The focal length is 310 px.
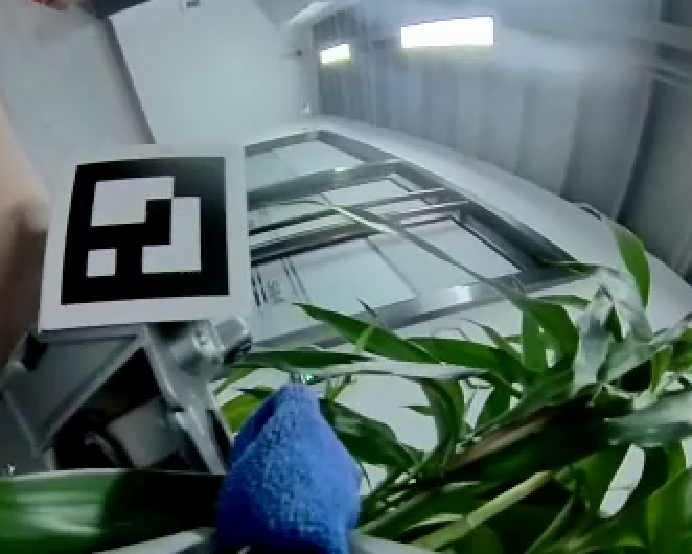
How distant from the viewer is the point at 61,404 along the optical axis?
6.5 cm

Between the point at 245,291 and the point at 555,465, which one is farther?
the point at 555,465

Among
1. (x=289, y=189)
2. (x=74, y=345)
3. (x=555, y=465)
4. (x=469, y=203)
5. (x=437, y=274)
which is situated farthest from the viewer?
(x=289, y=189)

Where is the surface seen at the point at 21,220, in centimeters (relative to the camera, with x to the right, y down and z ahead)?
(-12.4, -3.3, 9.1)

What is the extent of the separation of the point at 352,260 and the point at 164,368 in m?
1.500

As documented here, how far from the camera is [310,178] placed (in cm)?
258.7

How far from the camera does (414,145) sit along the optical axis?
3430mm

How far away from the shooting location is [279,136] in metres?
4.238

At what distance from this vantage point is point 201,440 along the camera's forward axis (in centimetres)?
9.0

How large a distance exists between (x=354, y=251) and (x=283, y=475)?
62.33 inches

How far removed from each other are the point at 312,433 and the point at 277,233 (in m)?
1.825

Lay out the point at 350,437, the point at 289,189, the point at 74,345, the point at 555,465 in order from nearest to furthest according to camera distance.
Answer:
the point at 74,345 < the point at 555,465 < the point at 350,437 < the point at 289,189

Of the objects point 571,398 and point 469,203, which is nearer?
point 571,398

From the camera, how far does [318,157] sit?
3.476m

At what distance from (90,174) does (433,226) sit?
1.874 m

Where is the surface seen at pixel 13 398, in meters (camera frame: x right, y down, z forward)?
(-0.104, 0.030, 0.061)

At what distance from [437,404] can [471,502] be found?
2.97 inches

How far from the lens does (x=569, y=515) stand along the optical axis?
0.525ft

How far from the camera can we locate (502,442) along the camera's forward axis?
0.163 metres

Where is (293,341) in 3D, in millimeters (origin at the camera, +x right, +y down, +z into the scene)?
(-169, 209, 1016)

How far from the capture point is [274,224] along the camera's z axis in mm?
1882

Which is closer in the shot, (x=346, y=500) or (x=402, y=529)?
(x=346, y=500)

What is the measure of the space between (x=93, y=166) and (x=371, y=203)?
198.7 cm
